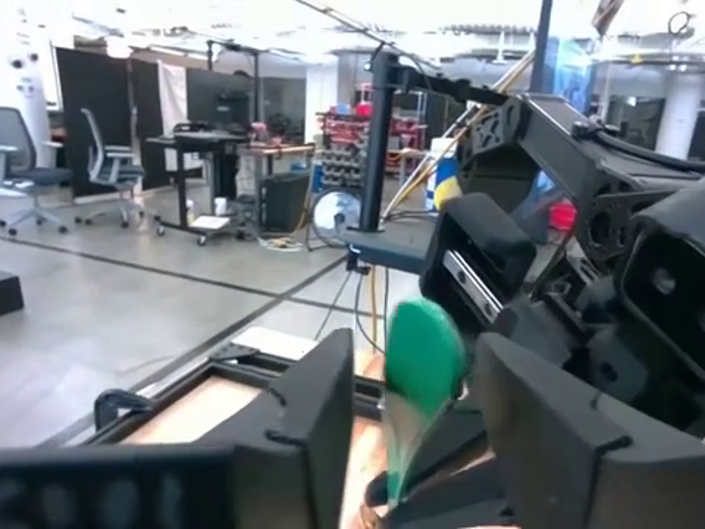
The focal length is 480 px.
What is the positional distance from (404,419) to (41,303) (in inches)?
142.24

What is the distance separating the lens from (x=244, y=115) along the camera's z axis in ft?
14.640

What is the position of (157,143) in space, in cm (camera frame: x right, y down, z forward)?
(-181.5, -113.6, 455.8)

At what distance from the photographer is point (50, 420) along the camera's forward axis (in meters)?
2.021

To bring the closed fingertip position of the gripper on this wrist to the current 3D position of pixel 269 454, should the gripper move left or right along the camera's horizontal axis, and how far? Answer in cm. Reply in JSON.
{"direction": "left", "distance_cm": 2.5}

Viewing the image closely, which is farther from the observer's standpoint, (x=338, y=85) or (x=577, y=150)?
(x=338, y=85)

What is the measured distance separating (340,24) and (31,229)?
3657mm

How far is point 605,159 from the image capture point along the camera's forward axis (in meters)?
0.271

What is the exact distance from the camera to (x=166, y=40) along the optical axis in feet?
17.138

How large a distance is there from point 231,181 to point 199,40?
168.2 centimetres

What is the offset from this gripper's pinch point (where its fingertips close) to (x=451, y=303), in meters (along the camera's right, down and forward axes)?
(0.031, -0.001, 0.115)

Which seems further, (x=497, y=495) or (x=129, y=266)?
(x=129, y=266)

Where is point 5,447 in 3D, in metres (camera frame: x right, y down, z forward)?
(-1.322, 0.699, 1.868)

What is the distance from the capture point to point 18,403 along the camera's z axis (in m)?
2.134

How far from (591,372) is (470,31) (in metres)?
5.462

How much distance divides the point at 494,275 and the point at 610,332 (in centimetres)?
5.3

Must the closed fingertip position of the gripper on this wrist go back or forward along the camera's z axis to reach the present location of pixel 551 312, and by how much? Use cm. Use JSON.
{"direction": "forward", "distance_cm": 6.0}

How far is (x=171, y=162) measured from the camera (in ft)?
17.537

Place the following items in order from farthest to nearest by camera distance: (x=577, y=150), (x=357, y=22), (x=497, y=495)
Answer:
1. (x=357, y=22)
2. (x=577, y=150)
3. (x=497, y=495)

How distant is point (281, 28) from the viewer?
202.37 inches

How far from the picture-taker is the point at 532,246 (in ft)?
0.622

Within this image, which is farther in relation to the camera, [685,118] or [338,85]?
[338,85]

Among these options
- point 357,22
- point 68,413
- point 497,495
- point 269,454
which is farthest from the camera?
point 357,22

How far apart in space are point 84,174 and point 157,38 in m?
1.666

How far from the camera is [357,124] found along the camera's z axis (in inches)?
195.18

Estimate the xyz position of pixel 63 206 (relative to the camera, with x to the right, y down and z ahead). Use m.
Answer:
(-3.036, -0.612, 5.166)

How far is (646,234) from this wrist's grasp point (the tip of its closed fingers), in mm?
85
